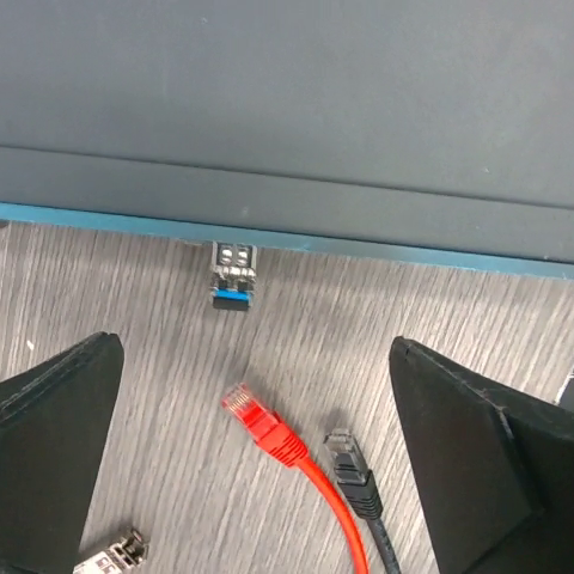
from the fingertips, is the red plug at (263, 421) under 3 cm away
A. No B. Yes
A.

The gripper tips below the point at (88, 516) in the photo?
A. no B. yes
A.

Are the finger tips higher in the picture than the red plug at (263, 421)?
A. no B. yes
B.

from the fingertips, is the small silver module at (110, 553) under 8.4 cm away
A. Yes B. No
B.

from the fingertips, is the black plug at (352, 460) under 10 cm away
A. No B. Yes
B.

